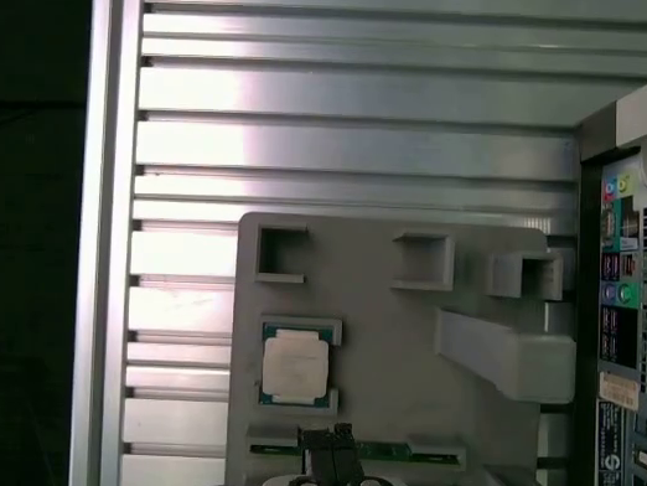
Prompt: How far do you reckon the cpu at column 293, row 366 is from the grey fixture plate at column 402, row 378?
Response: 78 mm or so.

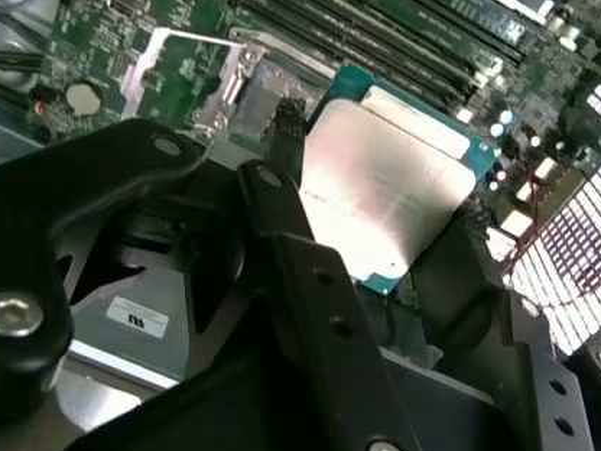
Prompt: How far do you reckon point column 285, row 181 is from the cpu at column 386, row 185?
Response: 37 mm or so.

